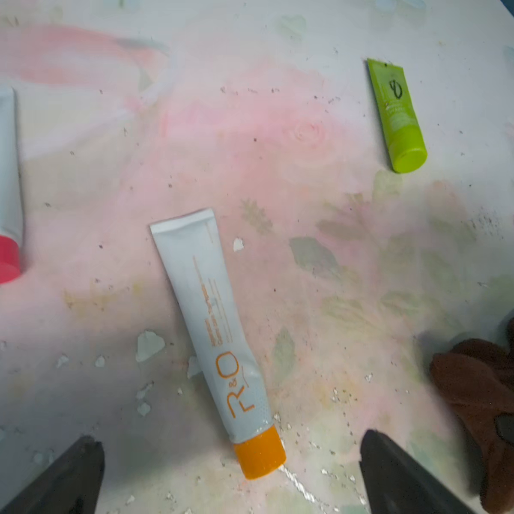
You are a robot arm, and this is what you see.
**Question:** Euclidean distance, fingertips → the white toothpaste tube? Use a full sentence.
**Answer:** The gap from the gripper tips to the white toothpaste tube is around 111 millimetres.

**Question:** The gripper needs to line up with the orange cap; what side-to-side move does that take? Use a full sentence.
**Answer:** The horizontal offset in the image from the tool tip to the orange cap is 17 millimetres to the right.

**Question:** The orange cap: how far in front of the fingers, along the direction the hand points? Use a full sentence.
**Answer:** Along the gripper's pointing direction, the orange cap lies ahead of the fingertips by 43 millimetres.

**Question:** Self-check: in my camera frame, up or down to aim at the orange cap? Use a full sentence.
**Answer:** In the wrist camera image, pointing straight at the orange cap requires the gripper to move down.

